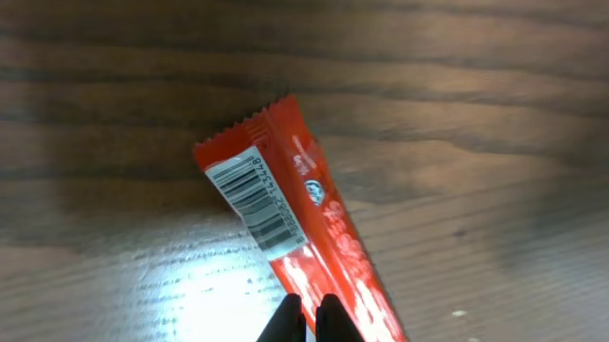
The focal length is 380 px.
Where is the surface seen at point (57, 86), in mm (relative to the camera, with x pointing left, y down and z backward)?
(61, -21, -94)

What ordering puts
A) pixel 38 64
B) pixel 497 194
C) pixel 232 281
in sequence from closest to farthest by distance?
pixel 38 64
pixel 232 281
pixel 497 194

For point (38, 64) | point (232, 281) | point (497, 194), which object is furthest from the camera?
point (497, 194)

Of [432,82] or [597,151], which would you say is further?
[597,151]

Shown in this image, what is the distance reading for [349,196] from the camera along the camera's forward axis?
0.125 metres

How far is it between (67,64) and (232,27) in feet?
0.138

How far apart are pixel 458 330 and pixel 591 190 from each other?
8.2cm

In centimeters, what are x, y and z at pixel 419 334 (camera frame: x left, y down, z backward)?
(-4.6, 6.5, -14.7)

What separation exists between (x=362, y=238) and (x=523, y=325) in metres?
0.097

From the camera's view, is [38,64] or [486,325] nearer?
[38,64]

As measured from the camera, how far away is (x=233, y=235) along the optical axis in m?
0.116

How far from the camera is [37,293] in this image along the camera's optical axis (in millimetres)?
103

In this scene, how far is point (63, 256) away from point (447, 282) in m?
0.131

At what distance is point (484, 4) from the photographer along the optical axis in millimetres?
123

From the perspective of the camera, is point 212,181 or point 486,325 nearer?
point 212,181

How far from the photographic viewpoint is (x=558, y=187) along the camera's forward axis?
15.2cm

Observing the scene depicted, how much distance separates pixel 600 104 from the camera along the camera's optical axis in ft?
0.486

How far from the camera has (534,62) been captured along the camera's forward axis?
0.134 meters

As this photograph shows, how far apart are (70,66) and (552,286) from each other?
0.198 meters

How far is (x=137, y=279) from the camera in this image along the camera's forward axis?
11.0 centimetres

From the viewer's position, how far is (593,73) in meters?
0.144

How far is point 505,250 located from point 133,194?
0.457ft

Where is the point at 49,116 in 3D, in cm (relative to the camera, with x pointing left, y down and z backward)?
(6.4, -1.4, -9.5)
